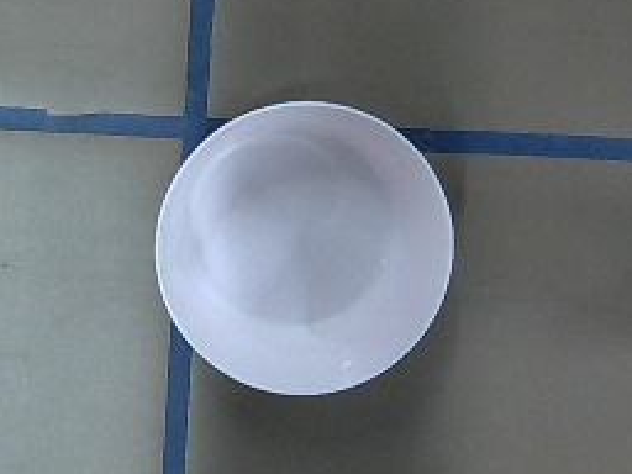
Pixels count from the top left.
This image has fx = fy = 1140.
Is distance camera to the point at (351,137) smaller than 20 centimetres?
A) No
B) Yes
A) No
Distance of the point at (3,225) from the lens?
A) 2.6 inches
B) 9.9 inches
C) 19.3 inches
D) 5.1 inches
C) 19.3 inches
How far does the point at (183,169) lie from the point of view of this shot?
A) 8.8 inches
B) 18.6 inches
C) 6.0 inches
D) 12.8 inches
B) 18.6 inches
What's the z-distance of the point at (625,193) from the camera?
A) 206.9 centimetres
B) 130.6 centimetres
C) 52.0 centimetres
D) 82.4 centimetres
C) 52.0 centimetres
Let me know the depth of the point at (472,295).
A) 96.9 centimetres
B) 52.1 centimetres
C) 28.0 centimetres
B) 52.1 centimetres
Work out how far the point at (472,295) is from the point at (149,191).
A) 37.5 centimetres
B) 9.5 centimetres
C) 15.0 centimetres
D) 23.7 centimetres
C) 15.0 centimetres
